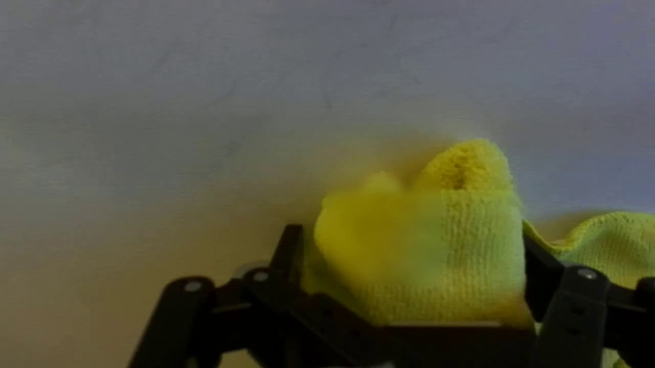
<question>Please report the distance between the lens and the towel at (478, 240). Measure in cm. Reply in plain English.</question>
<answer>The distance between the lens and the towel at (478, 240) is 12.1 cm.</answer>
<question>Say the depth of the point at (325, 52). Measure in cm. Reply in plain English.</question>
<answer>From where the picture was taken, the point at (325, 52) is about 12.5 cm away.</answer>
<question>At what distance from the camera does the point at (43, 216) appear in cm? Reply in plain English.</question>
<answer>Looking through the camera, the point at (43, 216) is about 14.9 cm away.</answer>
<question>is the point at (258, 162) closer than 40 cm to the camera</question>
<answer>Yes</answer>
<question>How far is the towel at (478, 240) away from the point at (510, 152) in cm? Reply in plain English.</question>
<answer>The distance of the towel at (478, 240) from the point at (510, 152) is about 4.6 cm.</answer>
<question>What's the distance to the point at (254, 14) from the camera position in cm? Reply in plain English.</question>
<answer>The depth of the point at (254, 14) is 11.8 cm.</answer>
<question>From this vantage point, how far off is the point at (493, 267) in cm? Reply in plain English.</question>
<answer>The image puts the point at (493, 267) at a depth of 12.2 cm.</answer>
<question>Find the distance between the point at (510, 152) and the camera. Measure in cm. Reply in plain English.</question>
<answer>From where the picture was taken, the point at (510, 152) is about 14.6 cm away.</answer>
